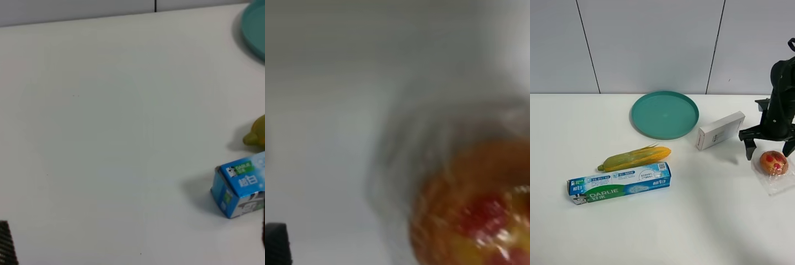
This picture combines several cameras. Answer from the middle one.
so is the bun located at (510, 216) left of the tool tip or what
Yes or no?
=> No.
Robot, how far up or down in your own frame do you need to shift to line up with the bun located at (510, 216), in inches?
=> 0.2 inches up.
